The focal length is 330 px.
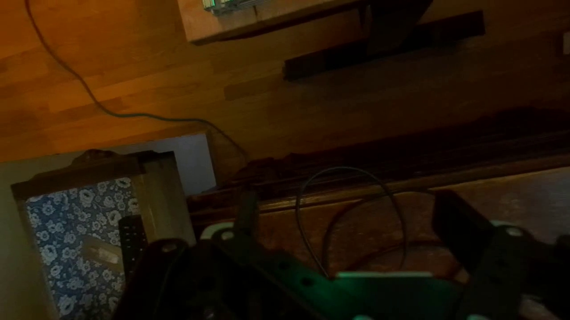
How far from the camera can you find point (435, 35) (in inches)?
41.87

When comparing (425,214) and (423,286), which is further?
(425,214)

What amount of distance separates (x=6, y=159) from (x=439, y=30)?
1.771 metres

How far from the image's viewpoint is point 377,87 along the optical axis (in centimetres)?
114.3

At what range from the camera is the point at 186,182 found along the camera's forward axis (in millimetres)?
1045

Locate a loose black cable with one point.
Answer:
(297, 208)

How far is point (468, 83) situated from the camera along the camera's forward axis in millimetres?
1108

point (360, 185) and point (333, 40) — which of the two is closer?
point (360, 185)

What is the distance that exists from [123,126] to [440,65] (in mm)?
1199

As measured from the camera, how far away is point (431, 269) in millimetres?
392

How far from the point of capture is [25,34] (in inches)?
51.04

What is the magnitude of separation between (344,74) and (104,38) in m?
0.917

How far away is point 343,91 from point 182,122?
0.616m

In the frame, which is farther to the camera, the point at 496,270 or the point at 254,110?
the point at 254,110

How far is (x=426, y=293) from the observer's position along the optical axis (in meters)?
0.089

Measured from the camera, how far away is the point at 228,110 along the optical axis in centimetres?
122.5

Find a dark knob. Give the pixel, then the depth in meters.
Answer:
(93, 156), 0.396 meters

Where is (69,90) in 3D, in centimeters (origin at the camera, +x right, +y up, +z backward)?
(-86.8, 28.7, -130.6)

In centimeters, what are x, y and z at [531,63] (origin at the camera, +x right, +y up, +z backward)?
(79.3, 32.4, -106.4)
